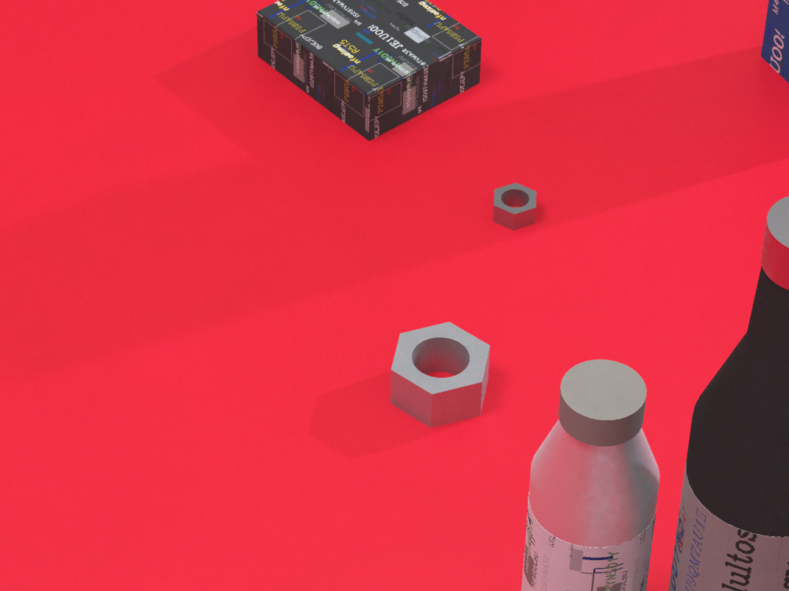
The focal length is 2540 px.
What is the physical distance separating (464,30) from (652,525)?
14.63 inches

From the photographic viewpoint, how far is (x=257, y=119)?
1.211 metres

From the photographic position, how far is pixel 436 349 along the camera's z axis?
3.537 ft

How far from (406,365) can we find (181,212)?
6.22 inches

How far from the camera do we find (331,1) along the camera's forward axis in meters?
1.233

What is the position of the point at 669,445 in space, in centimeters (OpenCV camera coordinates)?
(11.5, 6.2, 105.7)

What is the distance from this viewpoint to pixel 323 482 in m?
1.039

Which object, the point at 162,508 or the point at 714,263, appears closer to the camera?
the point at 162,508

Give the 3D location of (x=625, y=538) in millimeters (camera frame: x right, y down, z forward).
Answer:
(82, 87, 905)

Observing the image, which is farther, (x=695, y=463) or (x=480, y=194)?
(x=480, y=194)

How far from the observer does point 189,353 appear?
1.093m

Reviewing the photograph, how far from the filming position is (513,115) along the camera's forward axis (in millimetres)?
1217

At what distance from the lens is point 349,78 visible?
46.81 inches

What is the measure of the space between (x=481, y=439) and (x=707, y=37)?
0.304 metres

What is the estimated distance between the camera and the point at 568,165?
119.0cm

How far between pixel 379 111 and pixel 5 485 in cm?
27.3

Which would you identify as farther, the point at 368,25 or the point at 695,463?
the point at 368,25
